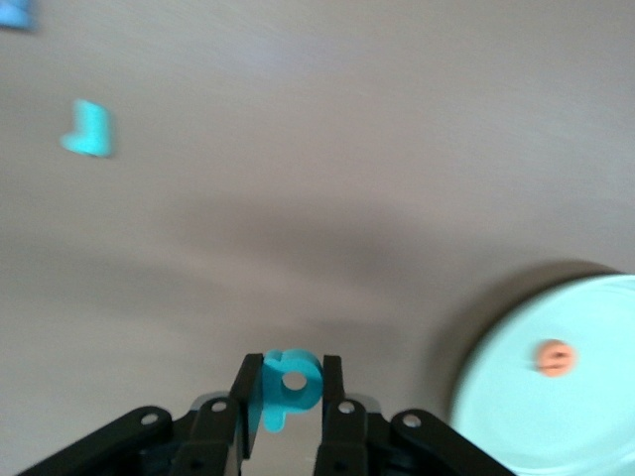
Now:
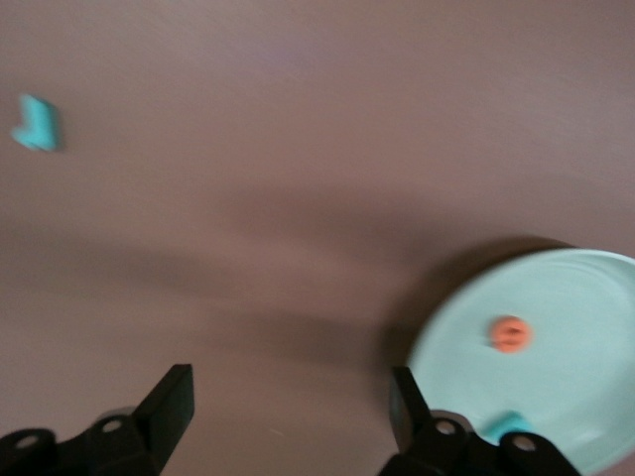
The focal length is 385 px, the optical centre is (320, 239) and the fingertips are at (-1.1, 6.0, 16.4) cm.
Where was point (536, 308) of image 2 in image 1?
[582, 332]
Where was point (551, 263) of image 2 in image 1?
[602, 288]
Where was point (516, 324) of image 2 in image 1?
[562, 348]
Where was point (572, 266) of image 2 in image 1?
[621, 291]
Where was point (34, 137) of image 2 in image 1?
[85, 144]
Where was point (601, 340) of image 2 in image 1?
out of view
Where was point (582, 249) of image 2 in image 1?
[631, 275]
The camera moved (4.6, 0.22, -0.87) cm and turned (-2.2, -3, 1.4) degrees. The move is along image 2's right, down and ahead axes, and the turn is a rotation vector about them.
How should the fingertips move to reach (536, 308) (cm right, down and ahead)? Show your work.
Match in image 1: (582, 332)
Lens distortion: small
With the camera's turn undone = (582, 332) rotated by (2.2, 3, -1.4) degrees = (612, 313)
Parallax in x = 612 − 536 = 76 px
Pixels from centre = 612 − 320 = 292 px
Depth = (focal length × move right − pixels from centre × move ahead) ÷ parallax = (385 × 4.6 − 292 × (-0.87)) ÷ 76 = (1771 − (-254.04)) ÷ 76 = 2025.04 ÷ 76 = 26.6 cm
Right of the camera ≈ 15.1 cm
Down from the camera ≈ 4.8 cm
From the fingertips = (right, down, depth) − fingertips = (15.1, 4.8, 26.6) − (-1.1, 6.0, 16.4) = (16.2, -1.2, 10.2) cm
If I closed now, would that point be between the fingertips? no
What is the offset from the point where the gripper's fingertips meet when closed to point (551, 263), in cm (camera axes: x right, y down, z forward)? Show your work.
Match in image 1: (602, 288)
Lens distortion: small
With the camera's turn undone = (602, 288) rotated by (2.2, 3, -1.4) degrees = (634, 267)
Parallax in x = 634 − 551 = 83 px
Pixels from centre = 634 − 320 = 314 px
Depth = (focal length × move right − pixels from centre × move ahead) ÷ parallax = (385 × 4.6 − 314 × (-0.87)) ÷ 83 = (1771 − (-273.18)) ÷ 83 = 2044.18 ÷ 83 = 24.6 cm
Right of the camera = (x − centre x) × depth ÷ focal length = (551 − 320) × 24.6 ÷ 385 = 14.8 cm
Down from the camera = (y − centre y) × depth ÷ focal length = (263 − 239) × 24.6 ÷ 385 = 1.5 cm
From the fingertips = (right, down, depth) − fingertips = (14.8, 1.5, 24.6) − (-1.1, 6.0, 16.4) = (15.9, -4.5, 8.2) cm
If I closed now, would that point be between the fingertips? no
